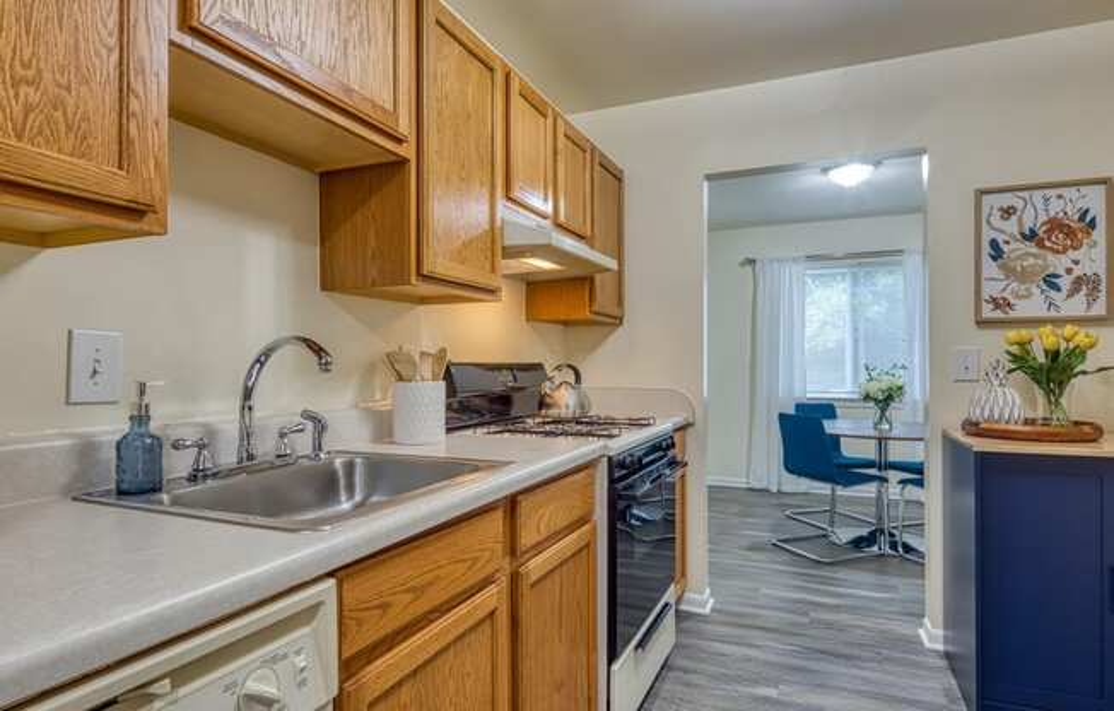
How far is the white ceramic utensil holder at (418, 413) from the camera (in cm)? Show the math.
Edges: (418, 380), (418, 445)
Actual size ≈ 17.2 cm
Size in the image = 445 - 380 = 65 px
Focal length ≈ 630 px
Depth = focal length * actual size / size in the image = 630 * 17.2 / 65 = 166.7 cm
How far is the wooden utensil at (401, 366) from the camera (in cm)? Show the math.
Edges: (401, 347), (401, 382)
Actual size ≈ 9.8 cm
Size in the image = 382 - 347 = 35 px
Depth = focal length * actual size / size in the image = 630 * 9.8 / 35 = 176.4 cm
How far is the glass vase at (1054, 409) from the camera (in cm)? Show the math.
Edges: (1054, 392), (1054, 426)
Actual size ≈ 11.1 cm
Size in the image = 426 - 392 = 34 px
Depth = focal length * actual size / size in the image = 630 * 11.1 / 34 = 205.7 cm
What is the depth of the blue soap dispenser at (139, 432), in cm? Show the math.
Edges: (139, 380), (139, 495)
Actual size ≈ 19.5 cm
Size in the image = 495 - 380 = 115 px
Depth = focal length * actual size / size in the image = 630 * 19.5 / 115 = 106.8 cm
